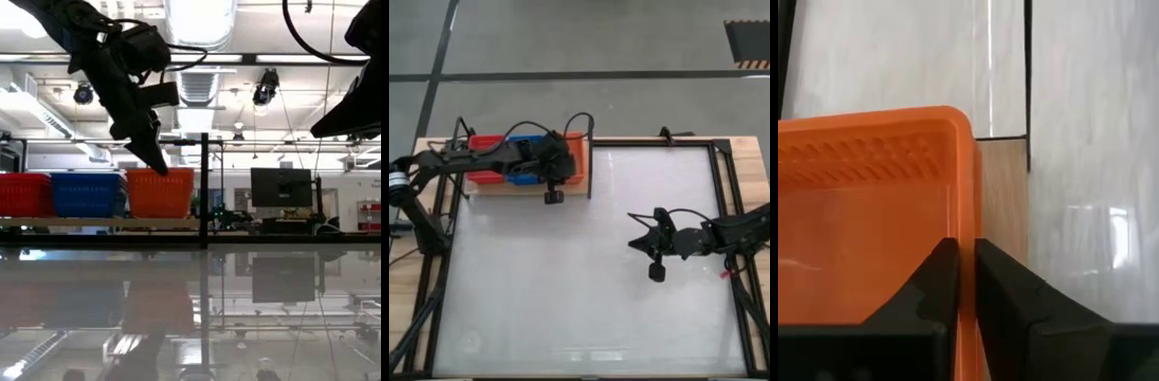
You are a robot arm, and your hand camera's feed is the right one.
Measured at the fingertips, my distance to the orange basket near x=962, y=212 is 1.6 centimetres.
